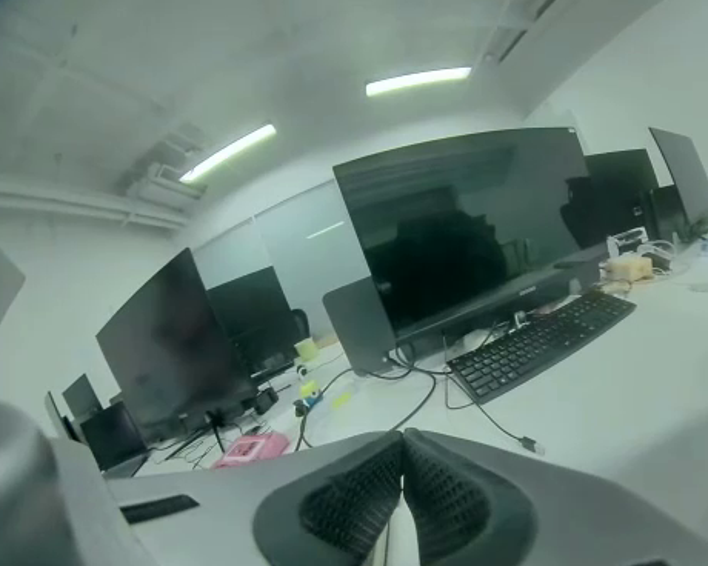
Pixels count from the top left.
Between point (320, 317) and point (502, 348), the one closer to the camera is point (502, 348).
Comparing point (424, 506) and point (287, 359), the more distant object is point (287, 359).
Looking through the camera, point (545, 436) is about 0.19 meters away.
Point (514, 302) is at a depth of 0.47 meters.
